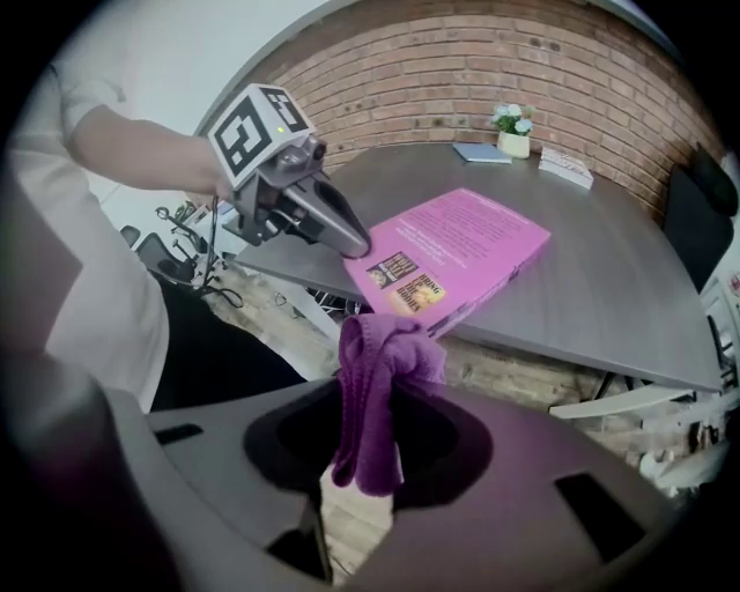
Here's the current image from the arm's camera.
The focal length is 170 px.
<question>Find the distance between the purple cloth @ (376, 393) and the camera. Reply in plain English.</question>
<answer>Relative to the camera, the purple cloth @ (376, 393) sits at a depth of 3.4 inches.</answer>
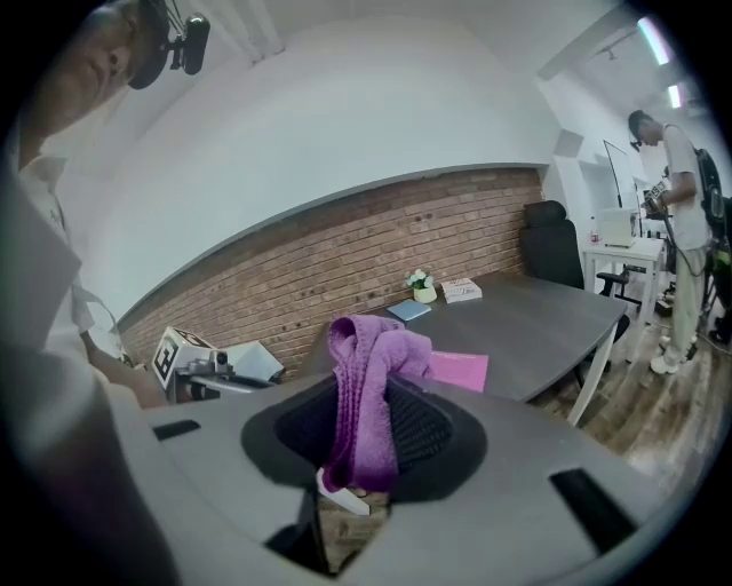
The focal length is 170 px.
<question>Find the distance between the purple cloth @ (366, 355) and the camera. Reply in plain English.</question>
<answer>Relative to the camera, the purple cloth @ (366, 355) sits at a depth of 4.0 inches.</answer>
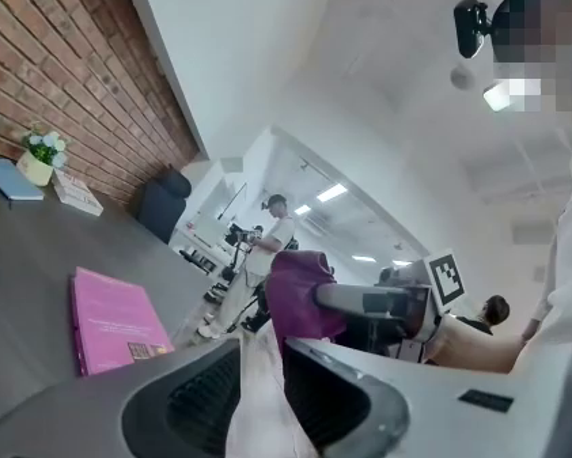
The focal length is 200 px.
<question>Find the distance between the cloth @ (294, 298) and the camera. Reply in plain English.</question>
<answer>Relative to the camera, the cloth @ (294, 298) sits at a depth of 8.1 inches.</answer>
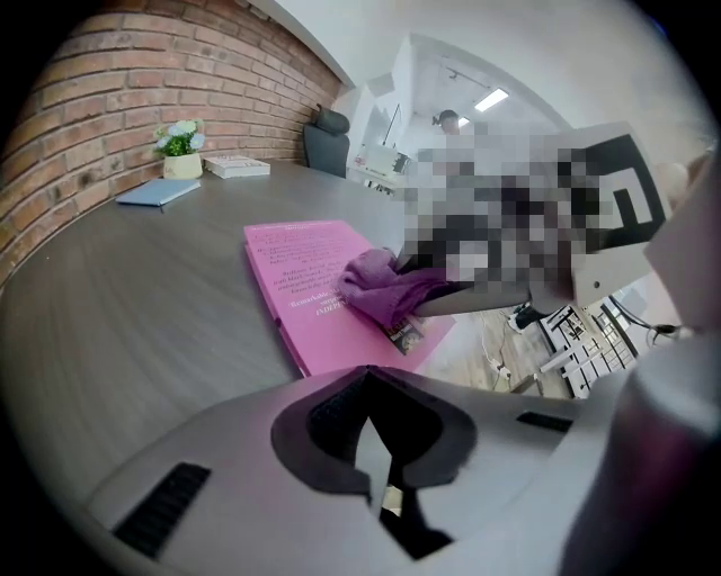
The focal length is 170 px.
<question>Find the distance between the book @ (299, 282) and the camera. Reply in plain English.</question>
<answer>Relative to the camera, the book @ (299, 282) sits at a depth of 6.0 inches.</answer>
